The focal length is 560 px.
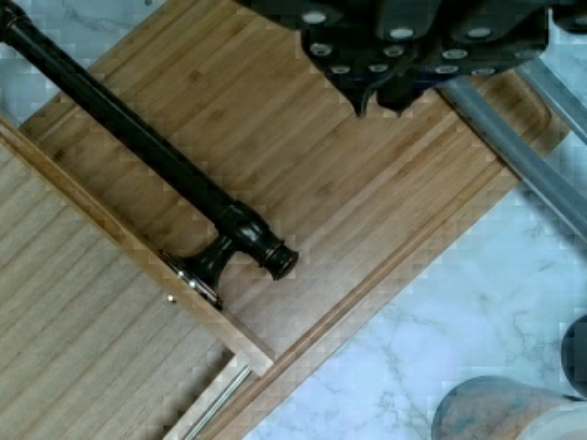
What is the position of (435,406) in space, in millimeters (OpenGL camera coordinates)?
(106, -140, -433)

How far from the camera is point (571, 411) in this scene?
0.311 meters

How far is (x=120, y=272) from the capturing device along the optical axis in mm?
422

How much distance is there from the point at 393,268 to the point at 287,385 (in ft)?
0.390

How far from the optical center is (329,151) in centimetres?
44.5

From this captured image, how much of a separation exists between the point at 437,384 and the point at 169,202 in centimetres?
24.6

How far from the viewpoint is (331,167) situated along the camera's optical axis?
443 millimetres

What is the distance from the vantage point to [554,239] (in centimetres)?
45.3

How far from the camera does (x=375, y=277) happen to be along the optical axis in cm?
43.2

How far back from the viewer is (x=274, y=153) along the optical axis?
44.4cm

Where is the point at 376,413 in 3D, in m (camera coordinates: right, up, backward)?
(0.062, -0.145, -0.429)

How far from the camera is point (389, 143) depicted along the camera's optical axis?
17.60 inches

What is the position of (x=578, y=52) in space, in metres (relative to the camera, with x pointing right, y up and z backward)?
(0.231, 0.136, -0.470)

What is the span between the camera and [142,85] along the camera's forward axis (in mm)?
447

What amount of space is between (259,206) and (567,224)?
0.232 meters

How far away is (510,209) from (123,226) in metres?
0.296

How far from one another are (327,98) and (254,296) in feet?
0.546

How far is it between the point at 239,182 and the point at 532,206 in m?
0.231
